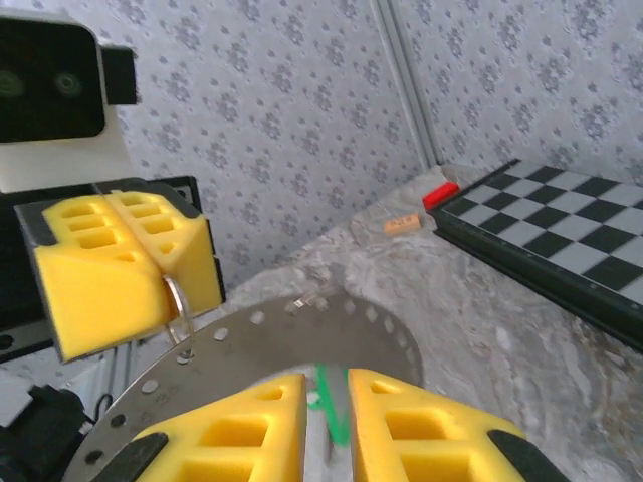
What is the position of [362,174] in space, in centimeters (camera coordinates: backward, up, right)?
(-84.9, 14.5, 8.5)

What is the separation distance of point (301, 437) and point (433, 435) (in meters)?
0.028

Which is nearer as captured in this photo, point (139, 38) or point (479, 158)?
point (139, 38)

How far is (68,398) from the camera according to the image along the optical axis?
0.453 meters

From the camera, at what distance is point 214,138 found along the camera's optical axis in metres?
0.711

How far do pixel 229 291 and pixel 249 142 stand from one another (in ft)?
0.945

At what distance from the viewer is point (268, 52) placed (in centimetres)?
70.2

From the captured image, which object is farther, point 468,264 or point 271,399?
point 468,264

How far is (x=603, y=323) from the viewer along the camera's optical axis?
1.239 ft

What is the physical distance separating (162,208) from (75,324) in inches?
2.01

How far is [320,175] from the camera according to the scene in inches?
32.04

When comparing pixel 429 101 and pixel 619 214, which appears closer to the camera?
pixel 619 214

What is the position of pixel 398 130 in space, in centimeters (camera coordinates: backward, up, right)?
(-84.8, 24.1, 16.3)

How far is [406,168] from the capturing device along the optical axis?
885mm

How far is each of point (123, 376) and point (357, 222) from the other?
1.645 feet

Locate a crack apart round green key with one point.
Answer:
(335, 417)

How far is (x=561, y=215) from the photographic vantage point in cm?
48.1

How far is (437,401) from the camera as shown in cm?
7.4
